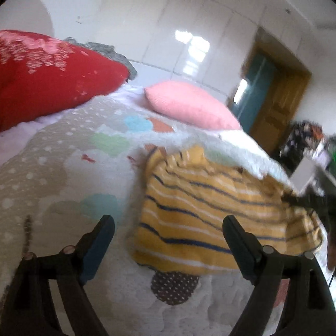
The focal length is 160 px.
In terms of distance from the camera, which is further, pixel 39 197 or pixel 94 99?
pixel 94 99

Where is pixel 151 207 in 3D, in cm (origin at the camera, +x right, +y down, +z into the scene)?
(-1.8, 4.2, 16.4)

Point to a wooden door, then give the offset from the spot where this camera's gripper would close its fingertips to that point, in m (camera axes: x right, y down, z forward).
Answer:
[279, 108], offset (2.029, -1.139, 2.091)

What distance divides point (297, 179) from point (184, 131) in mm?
1702

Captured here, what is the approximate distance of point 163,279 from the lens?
0.421ft

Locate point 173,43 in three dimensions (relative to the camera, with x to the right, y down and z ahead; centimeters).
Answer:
(6.4, -156.0, 153.5)

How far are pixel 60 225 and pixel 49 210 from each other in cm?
2.4

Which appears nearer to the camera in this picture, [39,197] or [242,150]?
[39,197]

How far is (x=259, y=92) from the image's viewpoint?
264.8 centimetres

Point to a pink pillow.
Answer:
(191, 103)

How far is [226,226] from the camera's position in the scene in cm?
9.9

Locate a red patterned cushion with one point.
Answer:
[29,77]

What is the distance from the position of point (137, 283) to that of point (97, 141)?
0.837ft

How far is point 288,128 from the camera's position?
193.9 centimetres

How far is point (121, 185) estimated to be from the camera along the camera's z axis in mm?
222

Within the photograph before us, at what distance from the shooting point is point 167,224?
159 millimetres

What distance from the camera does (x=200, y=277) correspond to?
0.14m

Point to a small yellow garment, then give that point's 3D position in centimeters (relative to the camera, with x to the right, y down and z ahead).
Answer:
[204, 207], at (5.1, 5.4, 21.2)

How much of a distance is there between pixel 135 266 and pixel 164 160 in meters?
0.17

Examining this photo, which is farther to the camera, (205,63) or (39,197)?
(205,63)

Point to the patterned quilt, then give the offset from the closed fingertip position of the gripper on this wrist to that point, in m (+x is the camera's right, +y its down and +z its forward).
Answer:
[54, 181], offset (-0.150, -0.022, 0.041)

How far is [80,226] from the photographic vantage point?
0.14 meters
